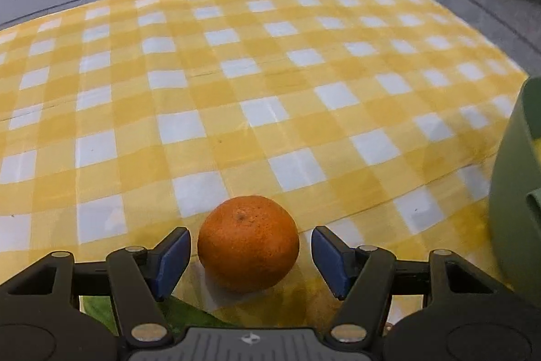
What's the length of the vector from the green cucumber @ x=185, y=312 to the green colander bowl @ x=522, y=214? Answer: 162mm
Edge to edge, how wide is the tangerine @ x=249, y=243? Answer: 46mm
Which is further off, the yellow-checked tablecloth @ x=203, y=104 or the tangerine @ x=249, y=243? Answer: the yellow-checked tablecloth
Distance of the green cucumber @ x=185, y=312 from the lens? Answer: 121mm
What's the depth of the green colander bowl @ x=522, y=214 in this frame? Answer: 126mm
